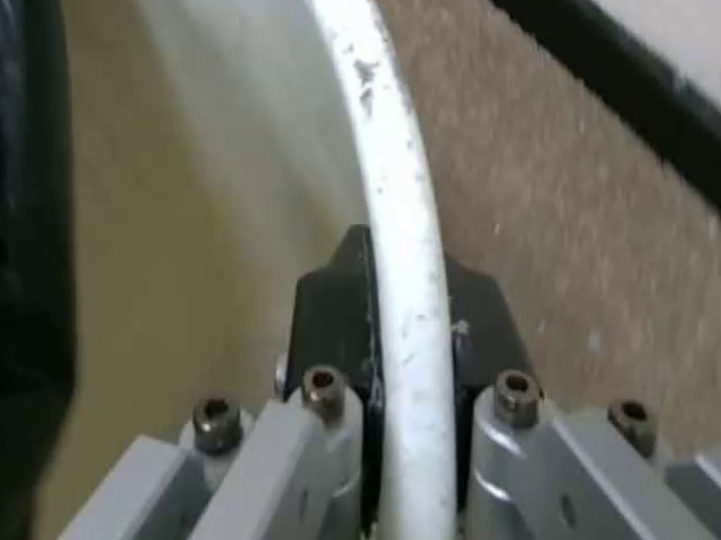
The scene depth at the spot at pixel column 589, row 190 is 395 millimeters.
Comparing the spot at pixel column 661, row 308 and the spot at pixel column 438, row 59, the more distant object is the spot at pixel column 438, row 59.
The direct distance between the spot at pixel column 570, row 13 and the spot at pixel column 507, row 266 works out to 153 millimeters.
The camera sees the spot at pixel column 478, row 60 at a depth of 431 millimeters.
